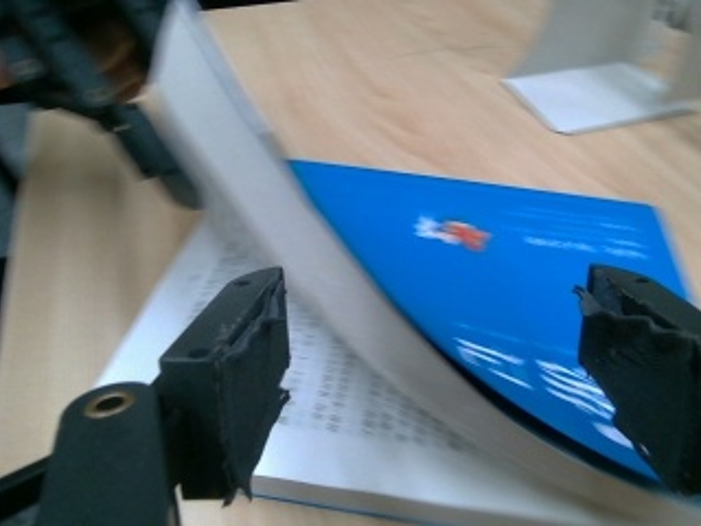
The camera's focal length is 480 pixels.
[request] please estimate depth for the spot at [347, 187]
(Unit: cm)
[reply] 26.0
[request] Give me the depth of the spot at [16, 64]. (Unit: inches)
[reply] 6.8
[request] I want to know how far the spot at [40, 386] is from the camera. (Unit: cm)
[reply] 21.6
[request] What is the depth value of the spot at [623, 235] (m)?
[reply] 0.226
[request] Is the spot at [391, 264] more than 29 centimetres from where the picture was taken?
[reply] No.
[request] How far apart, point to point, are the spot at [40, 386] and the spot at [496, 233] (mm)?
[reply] 216
